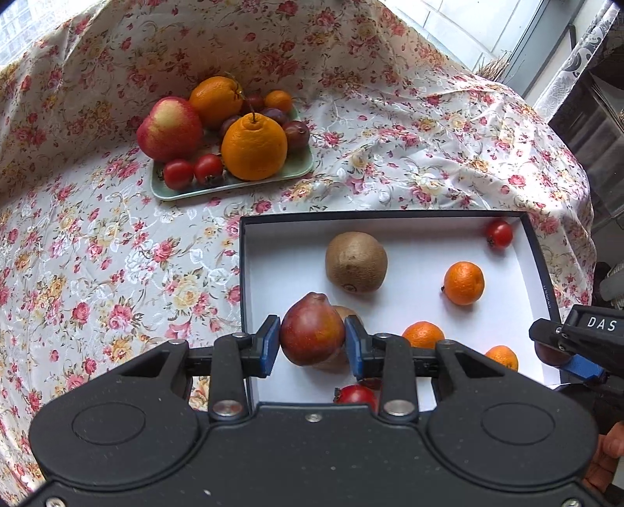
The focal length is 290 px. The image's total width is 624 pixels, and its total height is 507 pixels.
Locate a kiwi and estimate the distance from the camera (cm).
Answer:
(356,261), 22.7 cm

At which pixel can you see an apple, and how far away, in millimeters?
(169, 129), 247 millimeters

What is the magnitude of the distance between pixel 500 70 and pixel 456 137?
2.638ft

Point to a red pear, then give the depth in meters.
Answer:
(312, 332), 0.133 meters

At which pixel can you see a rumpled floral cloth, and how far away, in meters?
[97,273], 0.240 meters

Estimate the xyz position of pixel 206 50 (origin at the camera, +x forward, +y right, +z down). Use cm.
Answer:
(27.0, -13.0, -24.5)

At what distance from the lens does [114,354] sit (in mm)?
212

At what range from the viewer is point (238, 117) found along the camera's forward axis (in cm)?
30.6

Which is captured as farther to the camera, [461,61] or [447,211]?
[461,61]

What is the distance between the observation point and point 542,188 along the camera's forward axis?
0.30m

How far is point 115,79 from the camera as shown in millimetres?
245

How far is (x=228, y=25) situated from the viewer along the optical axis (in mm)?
254

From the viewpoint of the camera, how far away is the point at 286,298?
9.95 inches

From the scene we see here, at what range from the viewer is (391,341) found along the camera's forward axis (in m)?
0.10

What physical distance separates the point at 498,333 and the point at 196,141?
386 millimetres

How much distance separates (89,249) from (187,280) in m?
0.13

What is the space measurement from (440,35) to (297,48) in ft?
9.96

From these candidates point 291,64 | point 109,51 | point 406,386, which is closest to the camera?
point 406,386

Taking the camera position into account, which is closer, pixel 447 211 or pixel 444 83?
pixel 447 211

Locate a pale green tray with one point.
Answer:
(300, 171)

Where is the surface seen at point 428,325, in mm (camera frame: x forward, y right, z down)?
(226, 95, 59)

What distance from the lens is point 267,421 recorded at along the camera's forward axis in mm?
56
